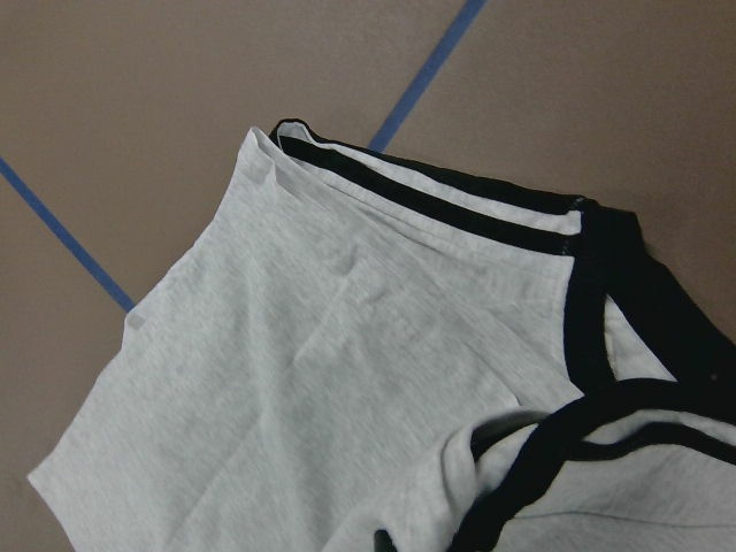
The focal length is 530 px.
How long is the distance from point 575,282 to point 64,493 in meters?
0.370

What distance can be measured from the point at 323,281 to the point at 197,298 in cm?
9.2

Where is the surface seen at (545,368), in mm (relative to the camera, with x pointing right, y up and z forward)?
(87, -47, 264)

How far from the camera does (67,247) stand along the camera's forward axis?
399mm

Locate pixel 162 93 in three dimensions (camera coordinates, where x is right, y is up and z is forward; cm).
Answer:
(-14.7, 12.8, 37.7)

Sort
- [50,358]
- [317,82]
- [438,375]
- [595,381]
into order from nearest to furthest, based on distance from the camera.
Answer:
1. [595,381]
2. [438,375]
3. [317,82]
4. [50,358]

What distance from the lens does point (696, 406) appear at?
9.22 inches

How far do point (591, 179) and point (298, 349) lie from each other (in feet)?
0.611

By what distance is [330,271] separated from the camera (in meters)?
0.315

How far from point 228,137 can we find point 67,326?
7.35 inches

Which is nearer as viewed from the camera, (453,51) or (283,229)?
(453,51)

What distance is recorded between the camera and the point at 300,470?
1.015 ft

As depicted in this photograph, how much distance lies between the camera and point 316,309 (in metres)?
0.316

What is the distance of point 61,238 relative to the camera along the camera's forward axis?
1.321 feet

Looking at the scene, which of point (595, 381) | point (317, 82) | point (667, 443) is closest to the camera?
point (667, 443)

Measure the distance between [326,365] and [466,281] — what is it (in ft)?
0.312

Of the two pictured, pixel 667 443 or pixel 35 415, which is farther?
pixel 35 415

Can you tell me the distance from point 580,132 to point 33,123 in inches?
16.20

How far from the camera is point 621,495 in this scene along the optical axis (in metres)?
0.237

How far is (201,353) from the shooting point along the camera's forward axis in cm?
34.3

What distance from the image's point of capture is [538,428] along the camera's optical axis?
0.768ft

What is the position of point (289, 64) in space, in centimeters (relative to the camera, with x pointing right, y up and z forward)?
(-5.1, 13.2, 33.6)

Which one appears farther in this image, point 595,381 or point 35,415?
point 35,415
